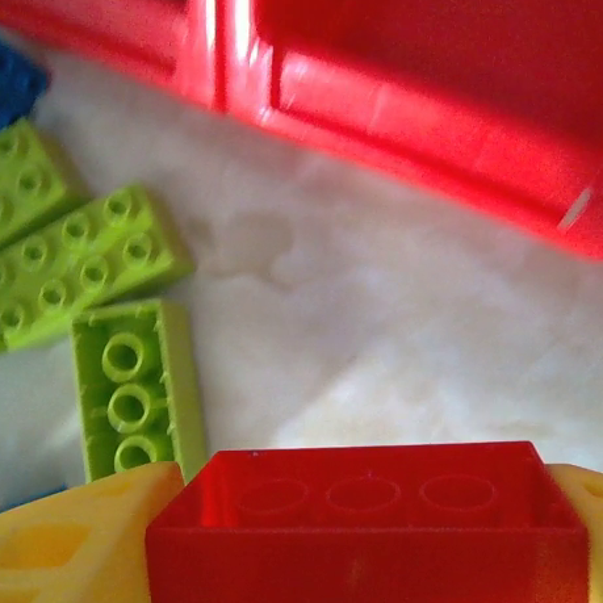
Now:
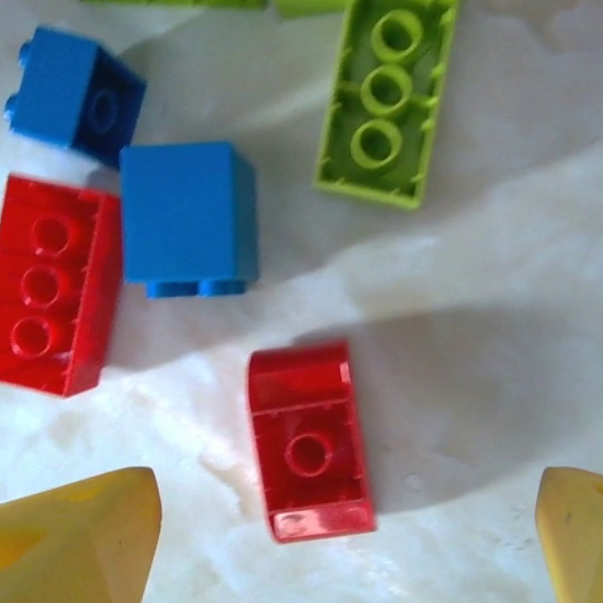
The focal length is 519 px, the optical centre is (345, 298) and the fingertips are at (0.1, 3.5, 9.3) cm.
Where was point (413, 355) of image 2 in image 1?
out of view
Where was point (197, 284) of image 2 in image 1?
out of view
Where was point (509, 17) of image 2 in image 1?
[237, 276]
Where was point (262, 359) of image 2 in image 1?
out of view
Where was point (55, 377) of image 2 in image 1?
out of view
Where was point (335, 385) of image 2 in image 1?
out of view
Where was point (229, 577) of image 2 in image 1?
out of view
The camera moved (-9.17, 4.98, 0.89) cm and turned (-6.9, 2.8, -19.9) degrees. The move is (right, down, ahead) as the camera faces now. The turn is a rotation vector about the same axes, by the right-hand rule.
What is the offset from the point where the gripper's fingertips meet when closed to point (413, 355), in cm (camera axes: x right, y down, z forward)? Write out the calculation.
Match in image 1: out of view, so can't triangulate
Estimated depth ≈ 17.2 cm
Right of the camera = (x - centre x) × depth / focal length = (413 - 345) × 17.2 / 519 = 2.3 cm
Down from the camera = (y - centre y) × depth / focal length = (355 - 298) × 17.2 / 519 = 1.9 cm
Offset = (right, down, depth) - fingertips = (2.3, 1.9, 17.2) - (0.1, 3.5, 9.3) = (2.2, -1.6, 7.9) cm
Between the fingers? no
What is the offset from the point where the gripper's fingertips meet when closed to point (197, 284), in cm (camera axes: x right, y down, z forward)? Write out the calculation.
Match in image 1: out of view, so can't triangulate
Estimated depth ≈ 15.7 cm
Right of the camera = (x - centre x) × depth / focal length = (197 - 345) × 15.7 / 519 = -4.5 cm
Down from the camera = (y - centre y) × depth / focal length = (284 - 298) × 15.7 / 519 = -0.4 cm
Offset = (right, down, depth) - fingertips = (-4.5, -0.4, 15.7) - (0.1, 3.5, 9.3) = (-4.6, -3.9, 6.4) cm
Between the fingers? no
